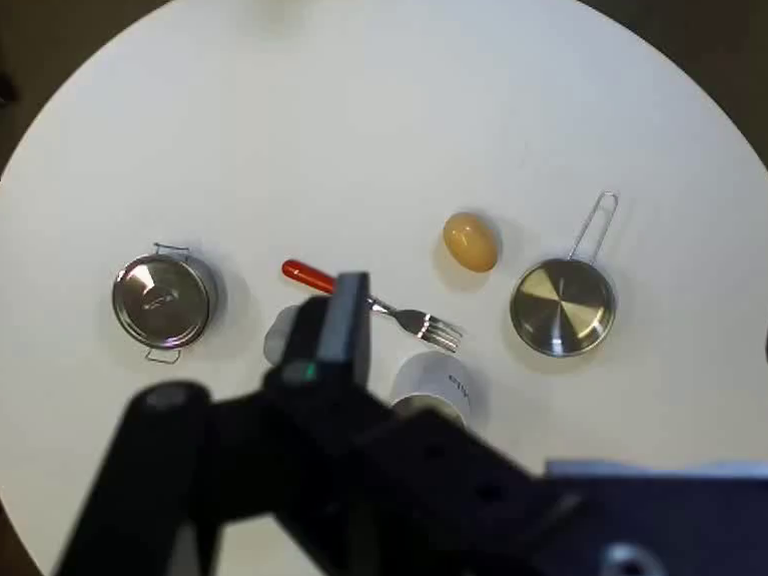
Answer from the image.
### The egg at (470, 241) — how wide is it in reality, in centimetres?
6.1 centimetres

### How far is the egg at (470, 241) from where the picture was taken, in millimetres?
675 millimetres

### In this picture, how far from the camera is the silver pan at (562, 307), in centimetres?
69.8 centimetres

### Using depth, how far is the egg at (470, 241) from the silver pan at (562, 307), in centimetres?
11.1 centimetres

